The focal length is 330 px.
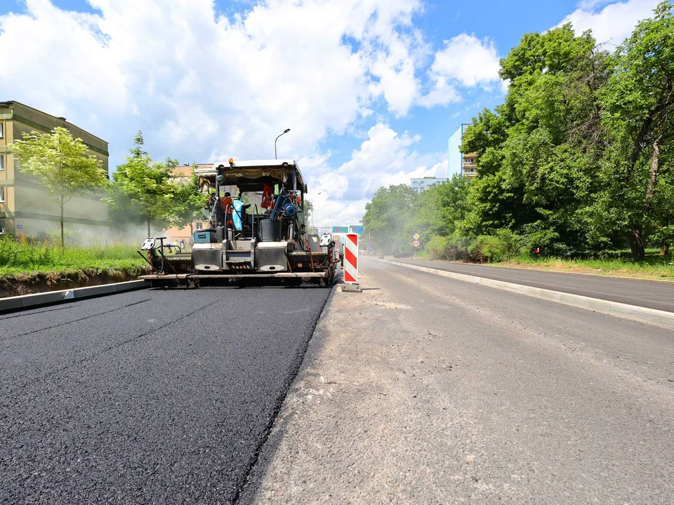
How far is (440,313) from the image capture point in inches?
225

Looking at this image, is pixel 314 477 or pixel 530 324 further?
pixel 530 324

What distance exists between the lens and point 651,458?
5.75ft

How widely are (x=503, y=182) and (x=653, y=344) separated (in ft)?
68.1

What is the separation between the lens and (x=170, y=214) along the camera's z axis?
22.4 metres

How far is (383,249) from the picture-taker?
77.8 meters

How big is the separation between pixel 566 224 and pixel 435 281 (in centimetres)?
1530

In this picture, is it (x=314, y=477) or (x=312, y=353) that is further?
(x=312, y=353)

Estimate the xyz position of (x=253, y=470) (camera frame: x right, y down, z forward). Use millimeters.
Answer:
(-395, 1025, 1521)

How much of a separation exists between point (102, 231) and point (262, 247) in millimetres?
30895

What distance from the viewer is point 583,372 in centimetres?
302

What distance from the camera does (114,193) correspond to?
23.0 m

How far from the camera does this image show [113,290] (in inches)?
298

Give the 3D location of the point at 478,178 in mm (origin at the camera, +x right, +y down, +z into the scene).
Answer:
(11189, -5872, 26334)

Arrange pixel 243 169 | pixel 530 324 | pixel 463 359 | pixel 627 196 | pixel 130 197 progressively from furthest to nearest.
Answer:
pixel 130 197
pixel 627 196
pixel 243 169
pixel 530 324
pixel 463 359

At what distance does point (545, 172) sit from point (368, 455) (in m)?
21.1

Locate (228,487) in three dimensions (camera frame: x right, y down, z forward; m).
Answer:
(-0.47, 1.01, 1.40)

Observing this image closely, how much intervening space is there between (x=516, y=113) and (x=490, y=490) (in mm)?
27654

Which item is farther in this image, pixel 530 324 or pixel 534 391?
pixel 530 324

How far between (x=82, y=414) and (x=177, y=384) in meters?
0.60

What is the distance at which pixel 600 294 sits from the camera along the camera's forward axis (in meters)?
7.65

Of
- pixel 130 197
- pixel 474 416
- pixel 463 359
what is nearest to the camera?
pixel 474 416

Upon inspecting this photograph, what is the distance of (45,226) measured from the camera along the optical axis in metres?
27.1
